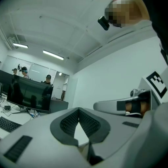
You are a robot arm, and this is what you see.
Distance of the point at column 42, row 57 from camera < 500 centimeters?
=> Yes
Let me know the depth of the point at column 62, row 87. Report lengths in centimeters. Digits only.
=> 313.5
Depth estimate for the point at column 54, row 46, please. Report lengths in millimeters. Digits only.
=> 2218
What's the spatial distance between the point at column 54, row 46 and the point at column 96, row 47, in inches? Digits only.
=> 94.1
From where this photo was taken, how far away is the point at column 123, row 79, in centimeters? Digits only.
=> 95.7
